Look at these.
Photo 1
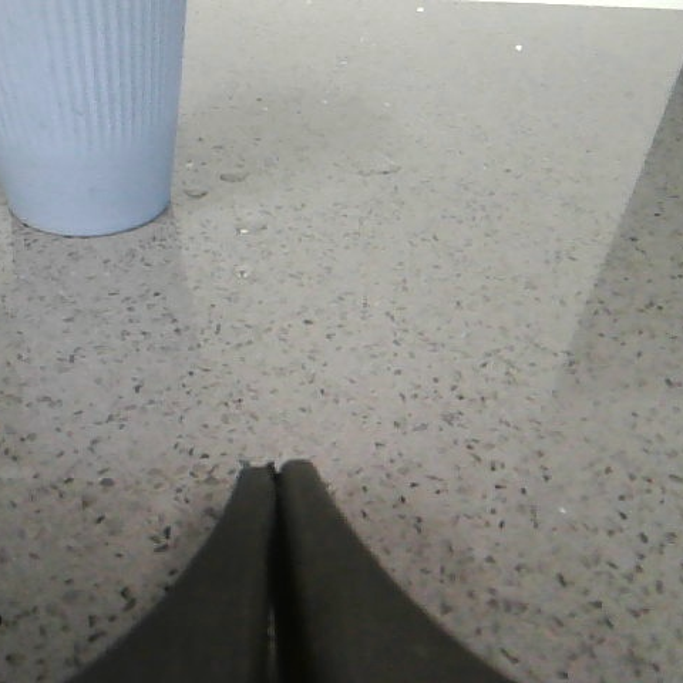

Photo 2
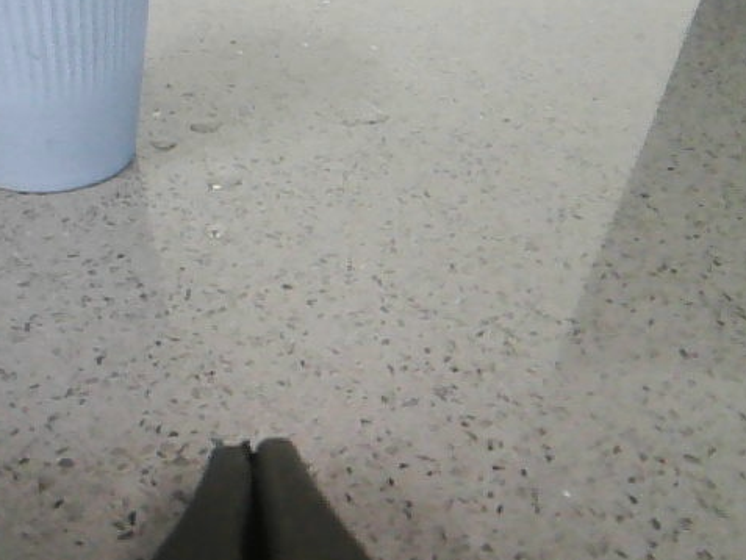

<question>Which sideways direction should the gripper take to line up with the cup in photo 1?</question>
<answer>Left</answer>
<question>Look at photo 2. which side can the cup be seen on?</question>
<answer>Left</answer>
